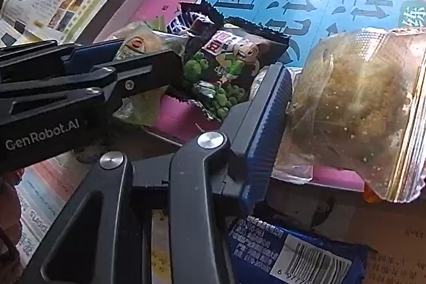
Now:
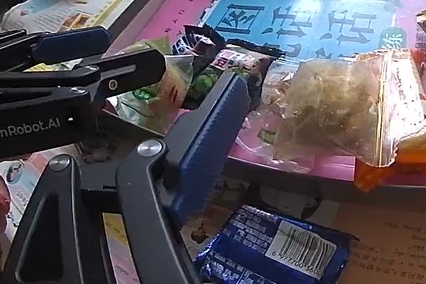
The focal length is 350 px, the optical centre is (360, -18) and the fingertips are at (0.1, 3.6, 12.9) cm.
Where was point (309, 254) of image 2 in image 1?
[320, 274]
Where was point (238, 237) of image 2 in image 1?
[239, 252]
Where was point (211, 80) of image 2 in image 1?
[201, 67]
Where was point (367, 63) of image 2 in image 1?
[386, 42]
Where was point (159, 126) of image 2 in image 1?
[149, 121]
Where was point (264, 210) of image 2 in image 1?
[268, 221]
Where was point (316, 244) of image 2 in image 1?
[328, 262]
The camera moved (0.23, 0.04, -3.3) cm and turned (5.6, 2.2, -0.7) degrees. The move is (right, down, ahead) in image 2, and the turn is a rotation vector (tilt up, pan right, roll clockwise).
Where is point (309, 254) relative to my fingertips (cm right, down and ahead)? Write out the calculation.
Match in image 1: (320, 274)
Lens distortion: too large to triangulate
Depth ≈ 12.2 cm
Right of the camera ≈ -2.3 cm
Down from the camera ≈ 12.4 cm
Offset = (right, down, depth) - fingertips = (-2.3, 12.4, 12.2) - (0.1, 3.6, 12.9) = (-2.4, 8.8, -0.7) cm
Is that point where the fingertips would close? no
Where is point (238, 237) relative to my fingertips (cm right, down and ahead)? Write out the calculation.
Match in image 1: (239, 252)
Lens distortion: too large to triangulate
Depth ≈ 12.8 cm
Right of the camera ≈ -5.9 cm
Down from the camera ≈ 12.3 cm
Offset = (right, down, depth) - fingertips = (-5.9, 12.3, 12.8) - (0.1, 3.6, 12.9) = (-6.0, 8.7, -0.1) cm
Is that point where the fingertips would close? no
